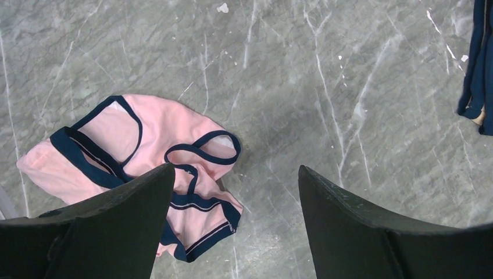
Input: Would taping a card over the left half of the image leave the underwear at (140, 132) mostly uncovered?
A) yes
B) no
Output: B
Input: If air were blown at the underwear at (140, 132) from the outside inward toward the photo's middle, which way would the underwear at (140, 132) be pushed, right or left?
A) right
B) left
Output: A
